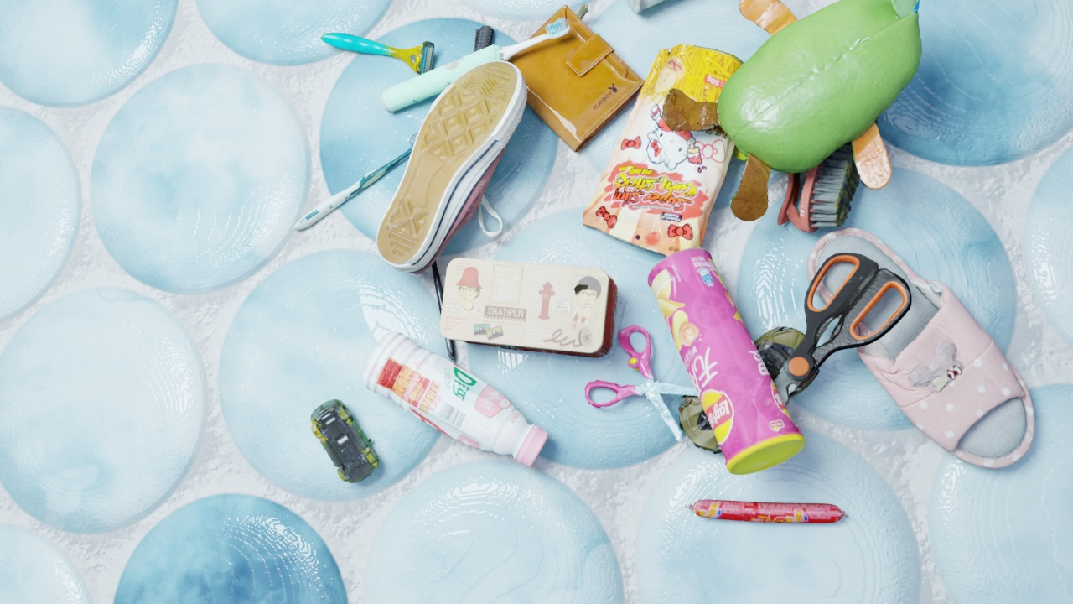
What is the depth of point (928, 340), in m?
0.715
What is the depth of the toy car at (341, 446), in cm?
81.0
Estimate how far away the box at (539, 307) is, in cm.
79.1
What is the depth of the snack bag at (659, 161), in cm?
79.5
